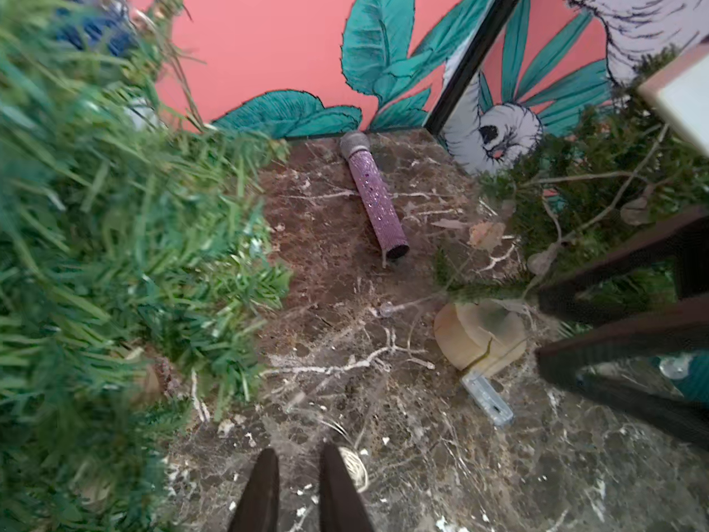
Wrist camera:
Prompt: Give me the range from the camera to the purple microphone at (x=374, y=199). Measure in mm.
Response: 585 mm

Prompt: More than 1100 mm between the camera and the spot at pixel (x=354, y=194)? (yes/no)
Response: no

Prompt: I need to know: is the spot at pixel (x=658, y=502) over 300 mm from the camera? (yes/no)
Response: yes

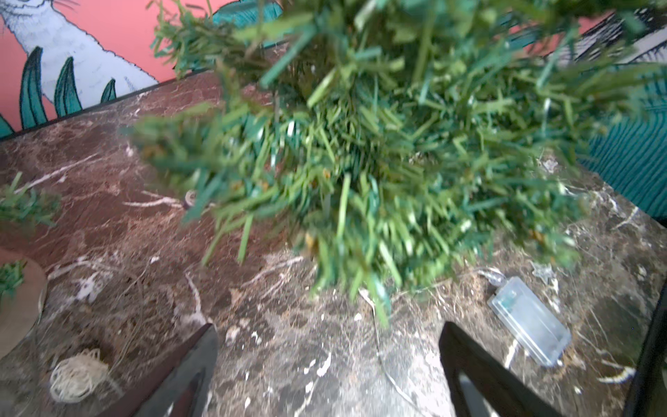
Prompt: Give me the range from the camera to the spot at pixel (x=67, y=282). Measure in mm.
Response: 248 mm

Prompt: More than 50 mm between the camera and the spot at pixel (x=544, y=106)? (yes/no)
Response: yes

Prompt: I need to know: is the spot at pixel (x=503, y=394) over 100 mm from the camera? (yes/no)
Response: no

